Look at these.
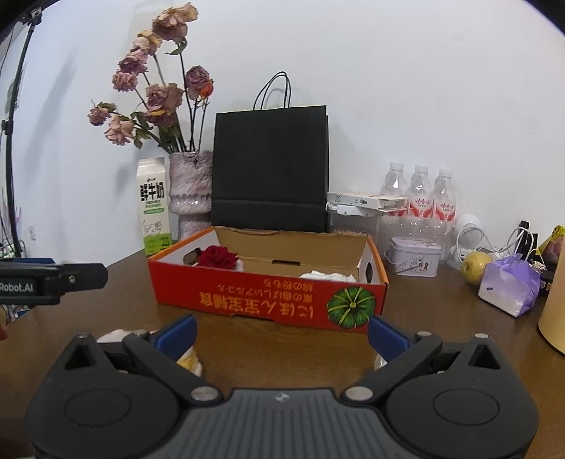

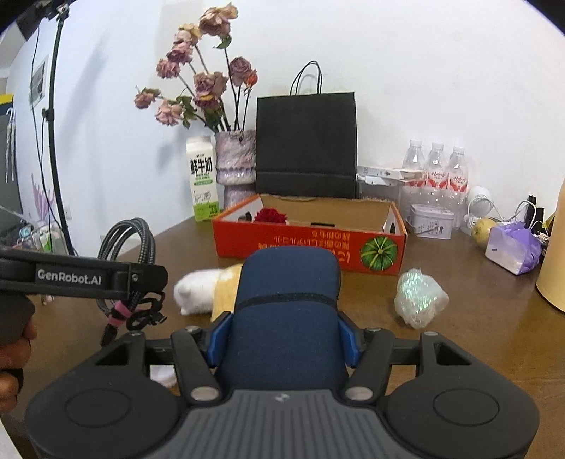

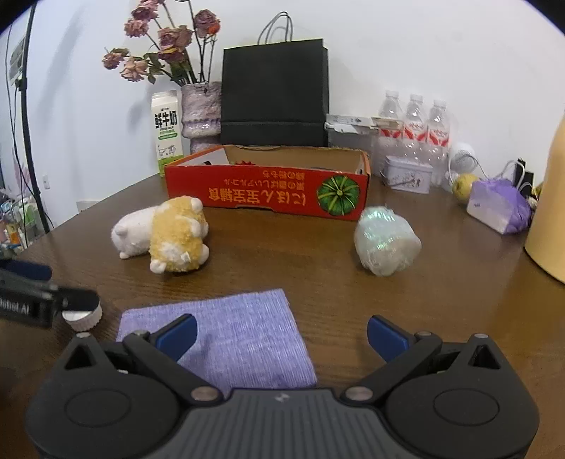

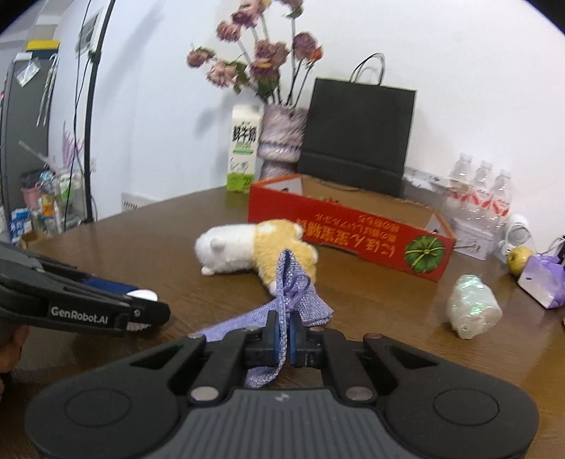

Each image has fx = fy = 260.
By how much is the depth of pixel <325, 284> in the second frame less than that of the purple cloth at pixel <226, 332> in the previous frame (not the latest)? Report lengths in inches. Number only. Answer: 2.2
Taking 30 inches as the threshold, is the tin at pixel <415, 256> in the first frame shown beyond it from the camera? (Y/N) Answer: N
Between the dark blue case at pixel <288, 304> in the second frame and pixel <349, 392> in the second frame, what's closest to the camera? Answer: pixel <349, 392> in the second frame
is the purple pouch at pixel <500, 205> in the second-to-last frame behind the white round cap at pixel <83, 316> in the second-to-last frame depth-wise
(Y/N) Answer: Y
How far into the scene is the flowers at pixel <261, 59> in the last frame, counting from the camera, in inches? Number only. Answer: 18.1
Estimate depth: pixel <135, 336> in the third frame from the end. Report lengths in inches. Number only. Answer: 3.2
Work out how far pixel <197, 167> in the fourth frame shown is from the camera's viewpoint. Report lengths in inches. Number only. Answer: 34.8
